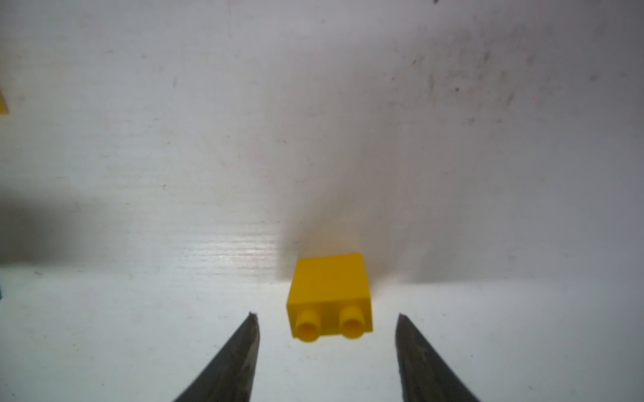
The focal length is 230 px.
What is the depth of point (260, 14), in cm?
8.2
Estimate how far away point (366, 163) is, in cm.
9.8
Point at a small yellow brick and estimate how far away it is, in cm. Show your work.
Pixel: (329, 278)
Edges: (286, 302), (370, 294)
Size in pixels = √((370 - 286)² + (302 - 294)²) = 84 px
Real size ≈ 3.2 cm
Depth = focal length · real size / size in pixels = 230 · 3.2 / 84 = 8.8 cm
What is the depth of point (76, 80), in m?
0.088
